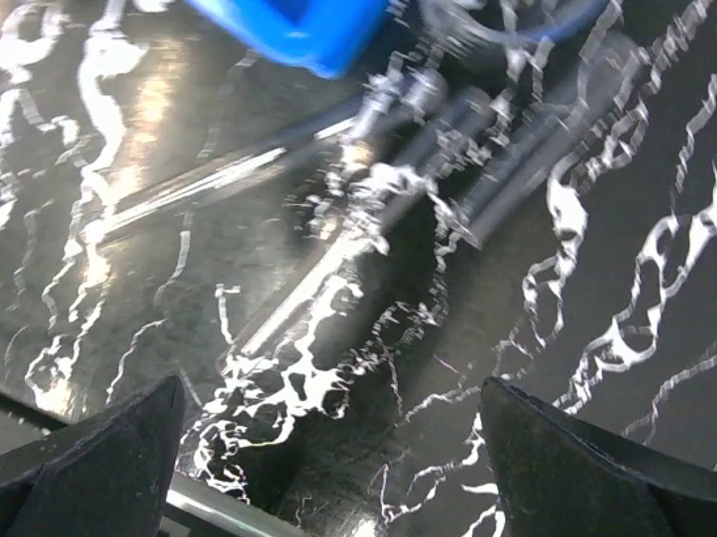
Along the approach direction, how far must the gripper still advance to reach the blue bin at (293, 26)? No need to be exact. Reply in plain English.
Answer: Projected onto the approach axis, the distance from the fingertips to the blue bin at (293, 26) comes to 0.08 m.
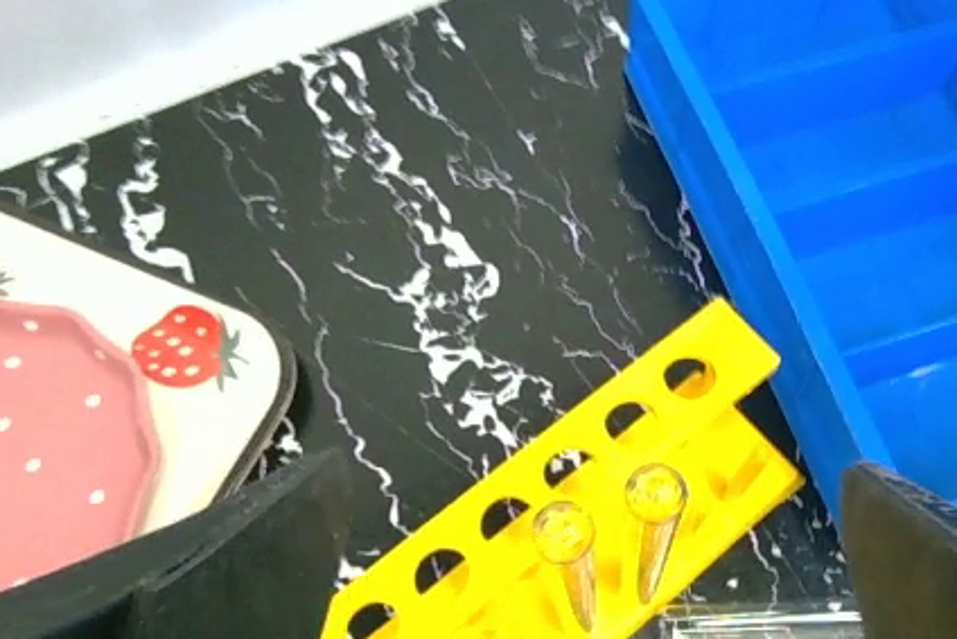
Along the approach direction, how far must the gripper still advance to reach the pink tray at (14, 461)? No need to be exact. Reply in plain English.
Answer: Projected onto the approach axis, the distance from the fingertips to the pink tray at (14, 461) comes to 0.16 m.
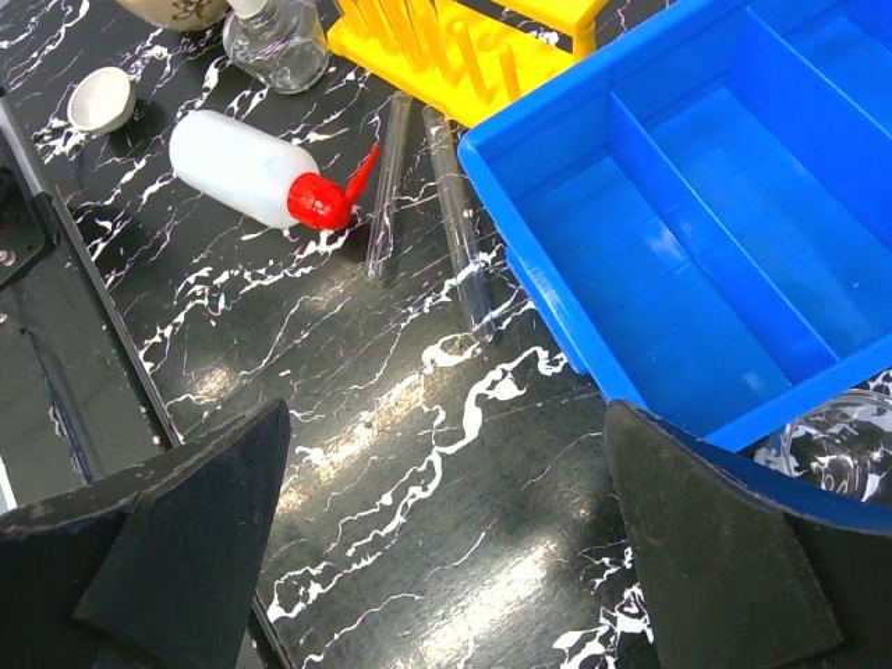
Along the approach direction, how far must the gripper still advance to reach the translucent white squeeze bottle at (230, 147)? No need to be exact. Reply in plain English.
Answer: Projected onto the approach axis, the distance from the fingertips to the translucent white squeeze bottle at (230, 147) comes to 0.26 m.
